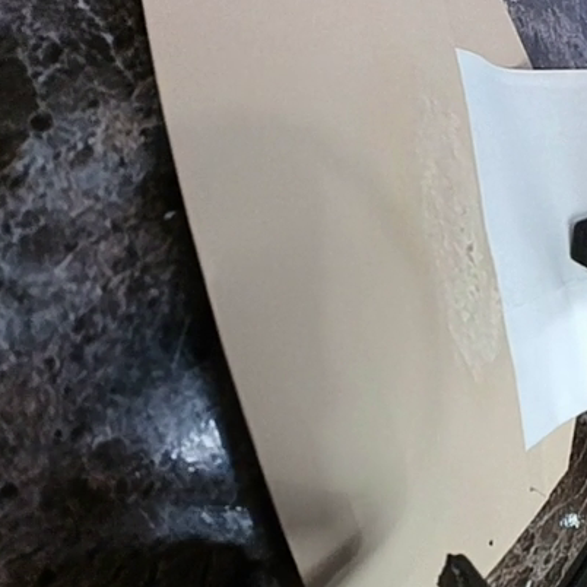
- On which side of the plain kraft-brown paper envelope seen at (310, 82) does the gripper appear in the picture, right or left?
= right
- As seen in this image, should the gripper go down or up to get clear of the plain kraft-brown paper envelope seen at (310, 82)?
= down
